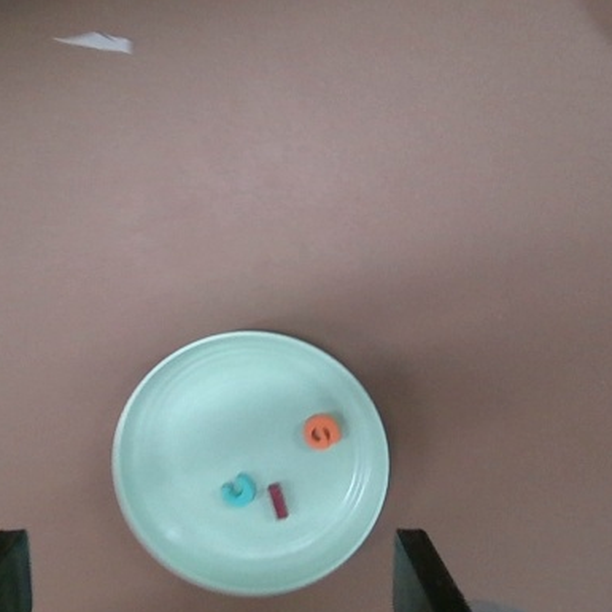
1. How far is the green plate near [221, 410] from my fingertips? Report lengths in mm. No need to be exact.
294 mm
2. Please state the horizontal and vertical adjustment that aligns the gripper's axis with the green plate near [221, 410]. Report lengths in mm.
left: 13 mm; down: 38 mm
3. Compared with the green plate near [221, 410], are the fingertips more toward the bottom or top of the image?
bottom
